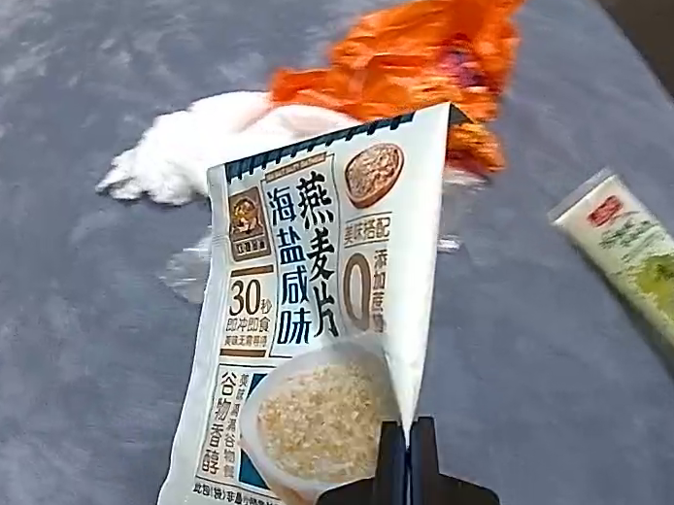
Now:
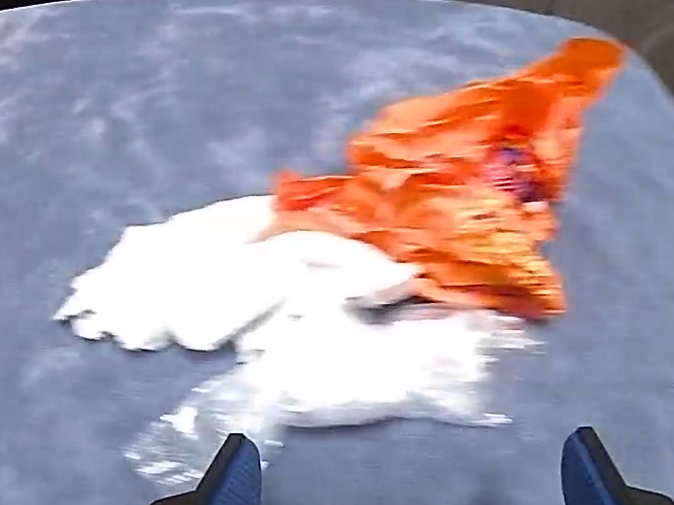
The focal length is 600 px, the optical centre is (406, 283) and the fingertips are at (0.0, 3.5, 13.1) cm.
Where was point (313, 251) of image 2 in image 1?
[300, 120]
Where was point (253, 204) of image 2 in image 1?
[254, 96]
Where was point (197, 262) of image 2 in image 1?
[212, 138]
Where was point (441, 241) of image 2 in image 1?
[399, 109]
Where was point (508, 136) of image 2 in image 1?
[455, 41]
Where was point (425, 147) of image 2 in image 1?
[388, 47]
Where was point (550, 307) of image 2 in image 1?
[490, 164]
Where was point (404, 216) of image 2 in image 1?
[370, 92]
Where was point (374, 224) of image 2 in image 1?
[347, 99]
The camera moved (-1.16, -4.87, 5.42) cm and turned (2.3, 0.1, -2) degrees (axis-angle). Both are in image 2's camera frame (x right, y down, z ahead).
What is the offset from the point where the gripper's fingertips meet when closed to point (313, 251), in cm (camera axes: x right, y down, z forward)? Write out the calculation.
In image 1: (300, 120)
Lens distortion: small
Corrected for the turn = (300, 120) rotated by (-2.3, -0.1, 2) degrees = (305, 142)
Disparity in y = 142 - 251 = -109 px
Pixels from centre = 142 - 283 = -141 px
Depth = (focal length · move down - pixels from centre · move ahead) / disparity = (600 · (-4.87) - (-141) · 5.42) / (-109) = (-2922 - (-764.22)) / (-109) = -2157.78 / (-109) = 19.8 cm
Right of the camera = (x - centre x) · depth / focal length = (313 - 406) · 19.8 / 600 = -3.1 cm
Down from the camera = (y - centre y) · depth / focal length = (251 - 283) · 19.8 / 600 = -1.1 cm
Offset = (right, down, depth) - fingertips = (-3.1, -1.1, 19.8) - (0.0, 3.5, 13.1) = (-3.1, -4.6, 6.7) cm
Between the fingers? no
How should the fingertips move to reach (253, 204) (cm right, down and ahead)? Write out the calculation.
In image 1: (254, 96)
Lens distortion: too large to triangulate
Depth by eye ≈ 20.0 cm
Right of the camera = (x - centre x) · depth / focal length = (253 - 406) · 20.0 / 600 = -5.1 cm
Down from the camera = (y - centre y) · depth / focal length = (204 - 283) · 20.0 / 600 = -2.6 cm
Offset = (right, down, depth) - fingertips = (-5.1, -2.6, 20.0) - (0.0, 3.5, 13.1) = (-5.1, -6.1, 6.9) cm
Between the fingers? no
